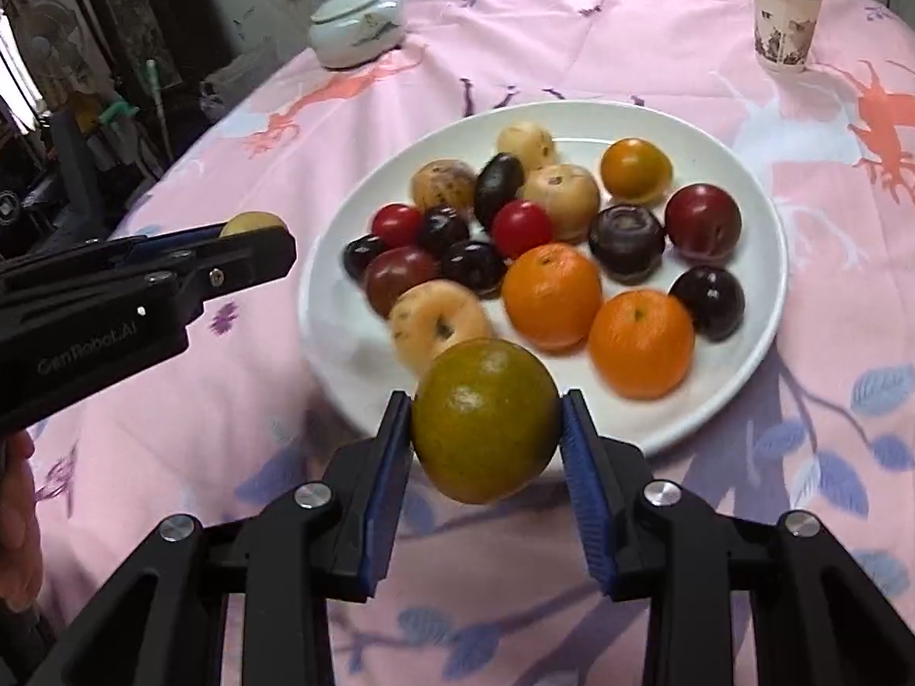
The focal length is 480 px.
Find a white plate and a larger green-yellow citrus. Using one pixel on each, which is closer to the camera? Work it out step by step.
White plate: at (347, 341), depth ≈ 24.2 cm
Larger green-yellow citrus: at (485, 422), depth ≈ 10.5 cm
Depths: 10.5 < 24.2
Answer: larger green-yellow citrus
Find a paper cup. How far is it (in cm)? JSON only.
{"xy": [787, 5], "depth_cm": 29.7}
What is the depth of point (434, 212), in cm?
26.4
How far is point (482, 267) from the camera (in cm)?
23.9
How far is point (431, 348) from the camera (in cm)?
20.4
